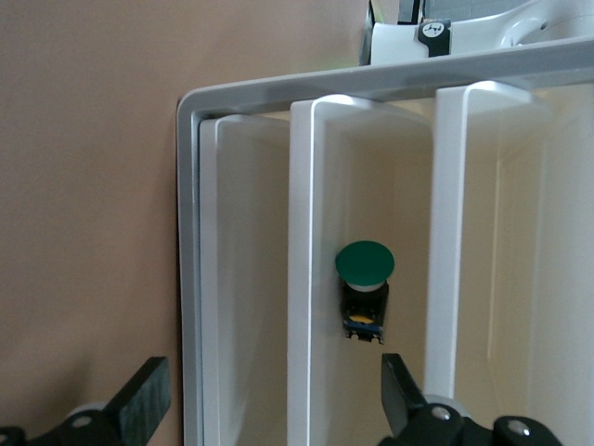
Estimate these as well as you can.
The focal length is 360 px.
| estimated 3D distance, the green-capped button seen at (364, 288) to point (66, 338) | 16.4 cm |
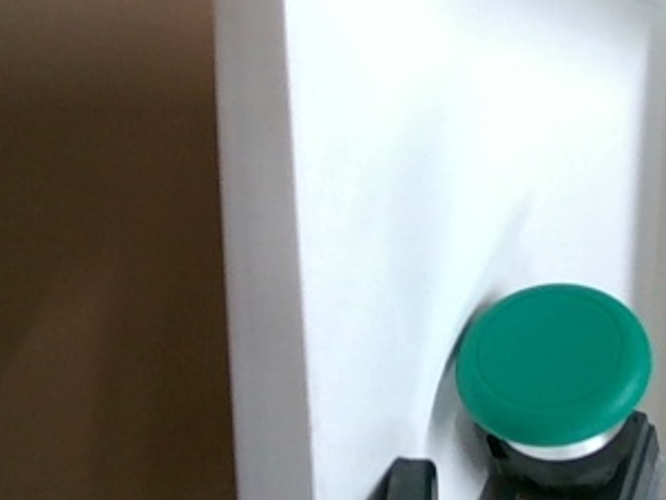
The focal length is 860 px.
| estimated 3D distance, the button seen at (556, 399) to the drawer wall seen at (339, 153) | 6.4 cm |
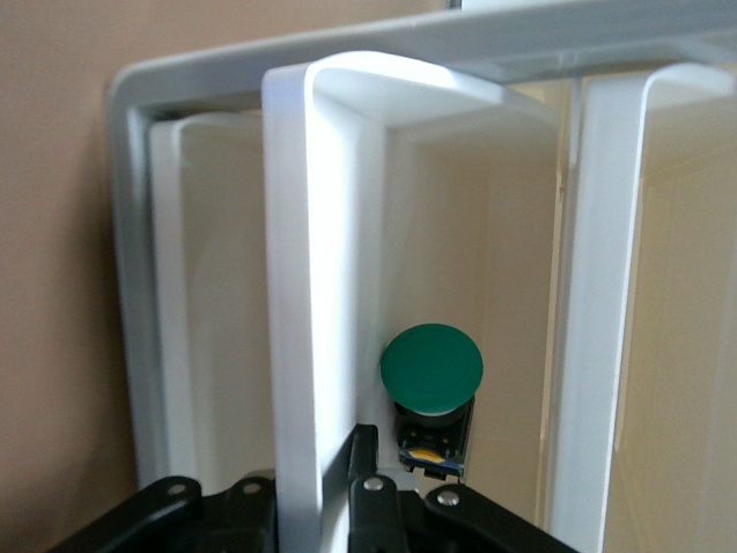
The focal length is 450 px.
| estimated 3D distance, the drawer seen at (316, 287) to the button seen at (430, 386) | 8.2 cm |
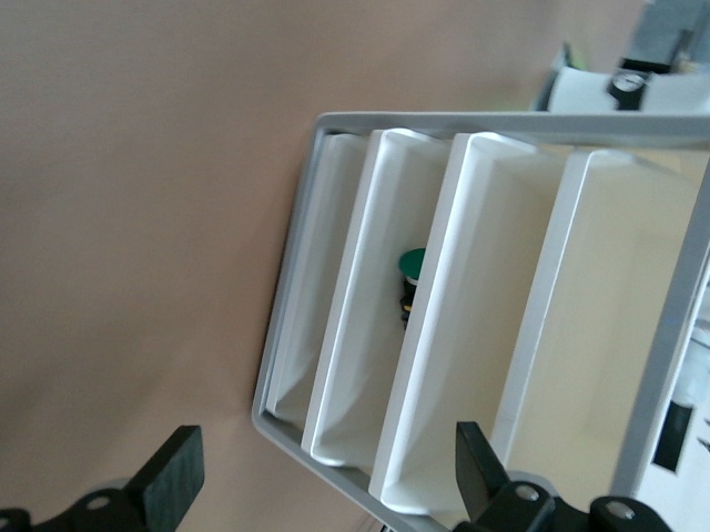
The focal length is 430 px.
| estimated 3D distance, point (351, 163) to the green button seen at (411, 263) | 10.0 cm |
